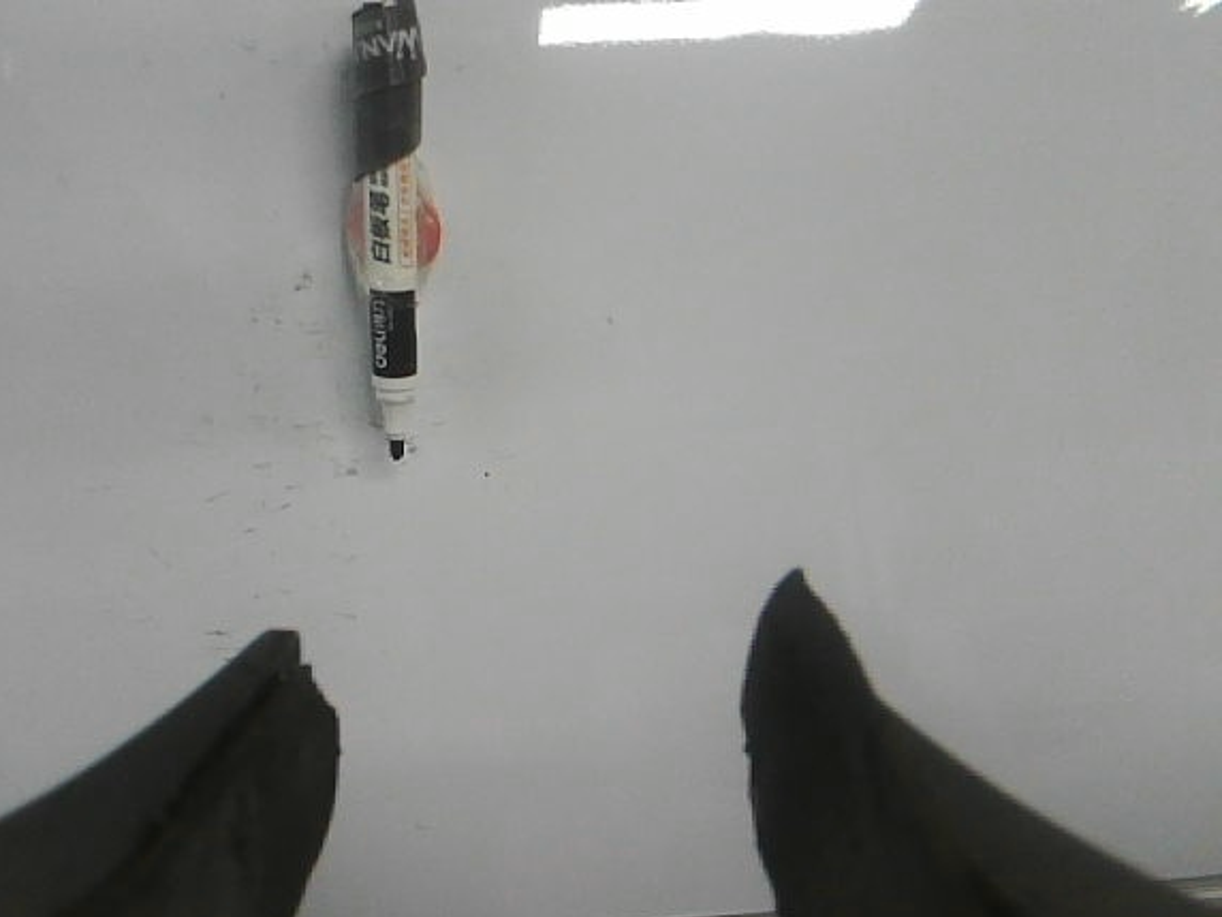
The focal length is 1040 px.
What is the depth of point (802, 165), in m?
0.337
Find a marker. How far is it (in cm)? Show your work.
Pixel: (394, 219)
Opposite edges: (349, 230), (439, 230)
Size in pixels = 439 - 349 = 90 px
Actual size ≈ 2.8 cm
Distance = focal length * actual size / size in pixels = 1040 * 2.8 / 90 = 32.4 cm
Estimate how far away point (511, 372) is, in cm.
35.7
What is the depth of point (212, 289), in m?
0.339
